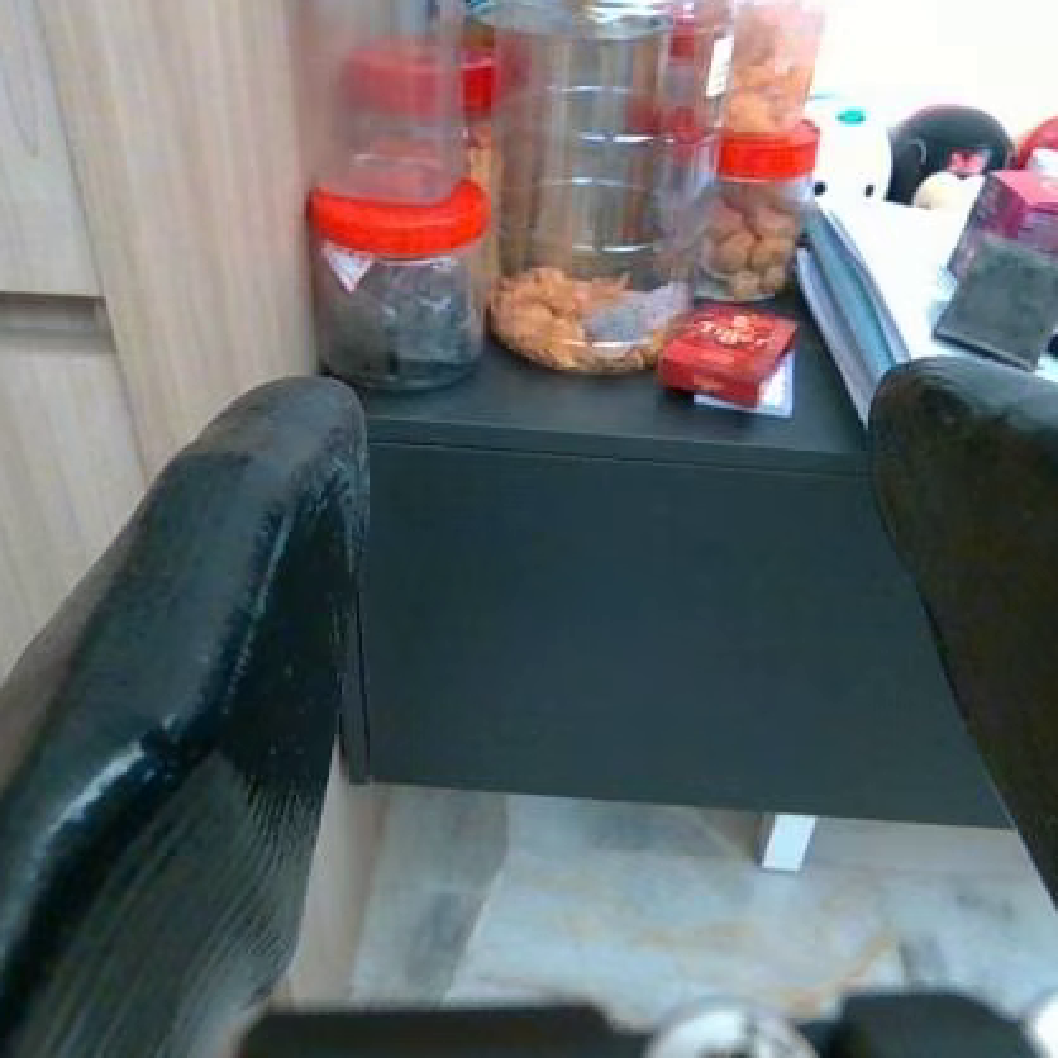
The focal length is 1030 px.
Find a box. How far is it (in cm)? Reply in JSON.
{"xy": [725, 350], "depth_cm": 61.1}
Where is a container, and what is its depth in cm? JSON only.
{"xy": [398, 269], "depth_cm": 55.8}
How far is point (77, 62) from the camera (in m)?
0.315
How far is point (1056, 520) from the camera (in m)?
0.069
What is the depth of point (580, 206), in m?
0.600
